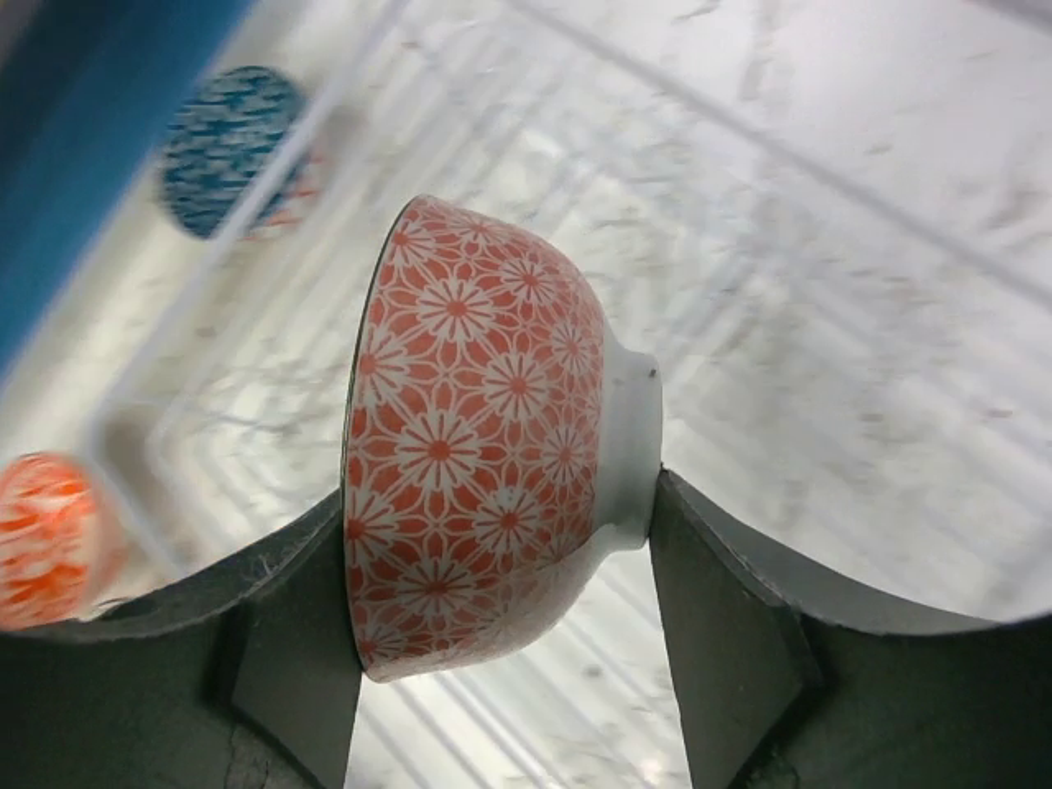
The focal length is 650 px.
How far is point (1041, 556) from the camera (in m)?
0.289
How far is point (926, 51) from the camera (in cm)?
33.7
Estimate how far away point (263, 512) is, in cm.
42.2
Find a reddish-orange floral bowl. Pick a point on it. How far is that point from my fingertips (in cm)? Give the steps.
Where the fingertips would meet: pixel (514, 485), depth ~ 14.9 cm
Reddish-orange floral bowl: pixel (502, 434), depth ~ 11.1 cm
Forward = object depth - fingertip depth = 11.1 - 14.9 = -3.8 cm
Right of the fingertips ~ -0.2 cm
Down from the fingertips ~ -1.4 cm
Total distance = sqrt(forward**2 + right**2 + down**2) = sqrt((-3.8)**2 + (-0.2)**2 + (-1.4)**2) = 4.1 cm
